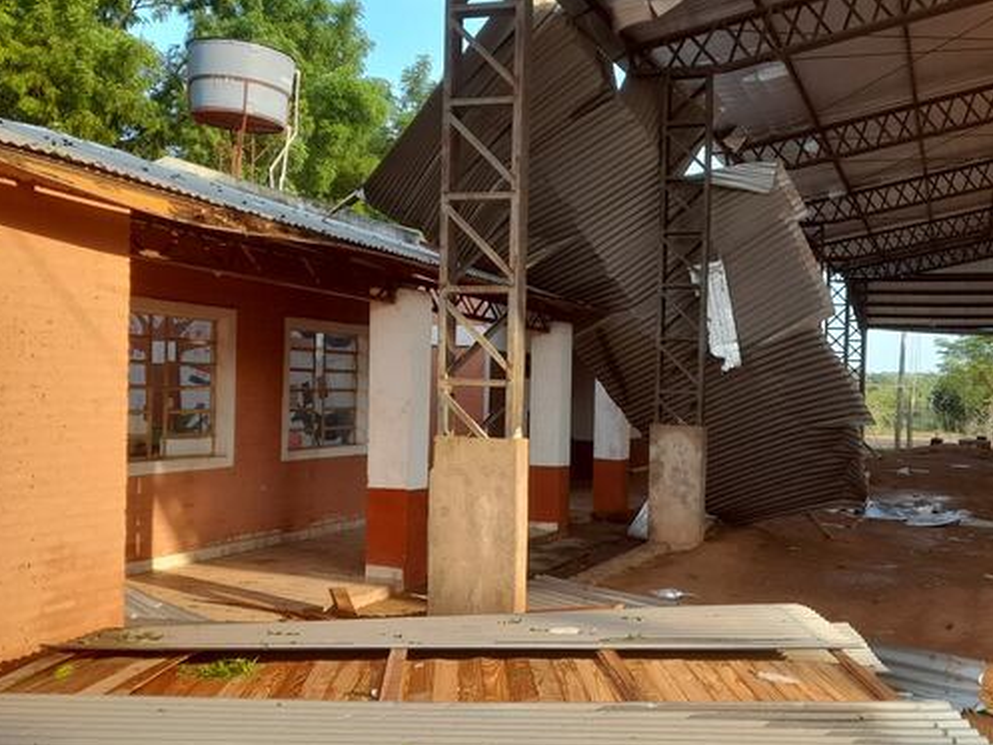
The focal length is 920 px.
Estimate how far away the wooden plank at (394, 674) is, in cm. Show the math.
Edges: (397, 647), (388, 701)
Physical size ≈ 33.1 cm
Size in pixels = √((397 - 388)² + (701 - 647)²) = 55 px
Depth = focal length · physical size / size in pixels = 920 · 33.1 / 55 = 553.7 cm
